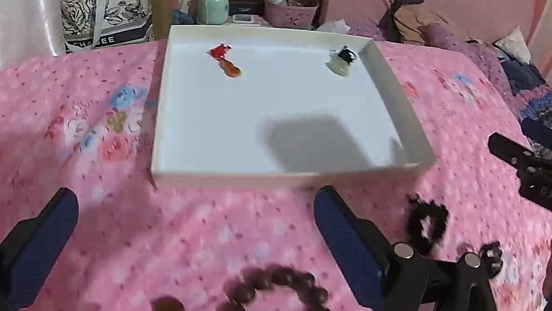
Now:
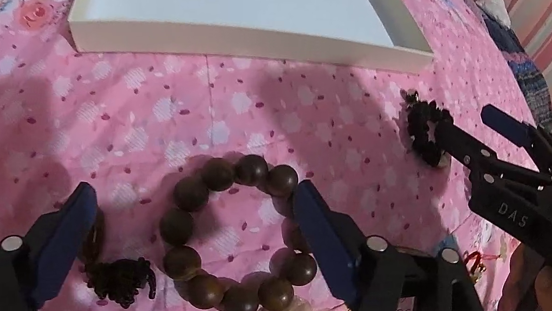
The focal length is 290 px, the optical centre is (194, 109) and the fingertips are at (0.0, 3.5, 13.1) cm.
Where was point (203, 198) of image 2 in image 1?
[251, 296]
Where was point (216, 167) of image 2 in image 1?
[260, 276]
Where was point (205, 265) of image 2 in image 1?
out of view
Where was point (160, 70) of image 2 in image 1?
[220, 203]
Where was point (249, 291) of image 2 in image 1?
out of view
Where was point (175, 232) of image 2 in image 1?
out of view
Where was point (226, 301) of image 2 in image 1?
out of view
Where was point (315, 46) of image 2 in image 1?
[337, 177]
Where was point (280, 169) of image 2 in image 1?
[303, 275]
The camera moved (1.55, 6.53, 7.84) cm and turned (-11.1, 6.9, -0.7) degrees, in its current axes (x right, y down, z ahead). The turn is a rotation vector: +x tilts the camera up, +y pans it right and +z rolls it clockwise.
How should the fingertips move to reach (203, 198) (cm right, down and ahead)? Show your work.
Match in image 1: (251, 296)
Lens distortion: too large to triangulate
Depth ≈ 15.1 cm
Right of the camera ≈ 0.5 cm
Down from the camera ≈ 4.8 cm
Offset = (right, down, depth) - fingertips = (0.5, 4.8, 15.1) - (0.0, 3.5, 13.1) = (0.5, 1.3, 2.0) cm
Between the fingers? no
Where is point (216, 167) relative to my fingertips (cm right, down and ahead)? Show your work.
Match in image 1: (260, 276)
Lens distortion: too large to triangulate
Depth ≈ 15.9 cm
Right of the camera = (x - centre x) · depth / focal length = (216 - 194) · 15.9 / 290 = 1.2 cm
Down from the camera = (y - centre y) · depth / focal length = (167 - 109) · 15.9 / 290 = 3.2 cm
Offset = (right, down, depth) - fingertips = (1.2, 3.2, 15.9) - (0.0, 3.5, 13.1) = (1.2, -0.3, 2.8) cm
Between the fingers? no
